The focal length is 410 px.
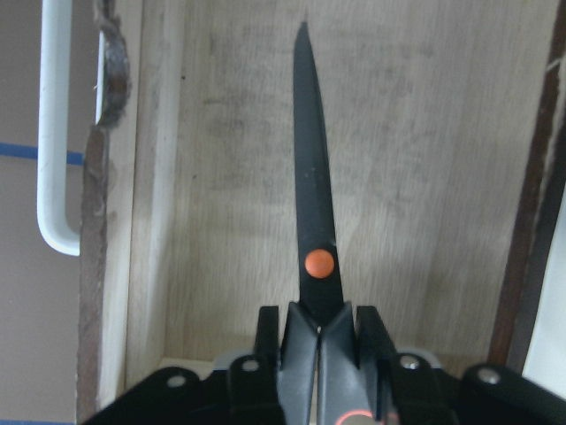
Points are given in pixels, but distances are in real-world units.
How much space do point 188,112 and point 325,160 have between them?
105 millimetres

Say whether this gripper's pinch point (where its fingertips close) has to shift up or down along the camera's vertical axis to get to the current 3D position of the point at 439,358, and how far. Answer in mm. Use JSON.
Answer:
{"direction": "down", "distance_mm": 30}

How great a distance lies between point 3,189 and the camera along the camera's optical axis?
328mm

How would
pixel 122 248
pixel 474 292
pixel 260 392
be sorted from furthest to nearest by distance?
pixel 474 292, pixel 122 248, pixel 260 392

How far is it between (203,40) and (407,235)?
0.511ft

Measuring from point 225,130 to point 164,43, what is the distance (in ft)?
0.176

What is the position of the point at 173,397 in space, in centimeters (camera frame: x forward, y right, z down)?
(10.0, -2.8, 4.5)

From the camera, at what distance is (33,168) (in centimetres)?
32.9

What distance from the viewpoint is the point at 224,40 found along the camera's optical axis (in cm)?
21.8

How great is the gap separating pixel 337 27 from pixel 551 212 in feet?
0.456

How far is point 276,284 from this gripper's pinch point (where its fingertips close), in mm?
80

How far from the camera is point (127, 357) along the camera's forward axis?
0.668 ft

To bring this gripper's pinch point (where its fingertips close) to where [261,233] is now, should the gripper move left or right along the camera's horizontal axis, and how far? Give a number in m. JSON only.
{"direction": "left", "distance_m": 0.026}

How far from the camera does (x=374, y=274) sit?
9.32 inches

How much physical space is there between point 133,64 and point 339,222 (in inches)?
5.16

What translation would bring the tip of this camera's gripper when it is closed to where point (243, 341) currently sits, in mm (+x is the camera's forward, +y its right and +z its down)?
(78, -37, 17)

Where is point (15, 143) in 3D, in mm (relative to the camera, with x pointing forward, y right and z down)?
(325, -216, -54)

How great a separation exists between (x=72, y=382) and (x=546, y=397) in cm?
37.0

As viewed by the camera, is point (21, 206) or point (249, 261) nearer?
point (249, 261)

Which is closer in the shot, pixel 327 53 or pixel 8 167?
pixel 327 53

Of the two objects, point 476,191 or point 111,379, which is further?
point 476,191

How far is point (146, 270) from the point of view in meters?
0.202

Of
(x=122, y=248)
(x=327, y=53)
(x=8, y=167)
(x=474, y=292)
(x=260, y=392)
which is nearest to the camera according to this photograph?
(x=260, y=392)

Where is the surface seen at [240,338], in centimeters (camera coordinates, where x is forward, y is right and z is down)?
(23.8, -2.7, 7.4)

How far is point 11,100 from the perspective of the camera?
1.053ft

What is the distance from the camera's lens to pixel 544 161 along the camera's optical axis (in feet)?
0.504

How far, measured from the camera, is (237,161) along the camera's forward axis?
0.746ft
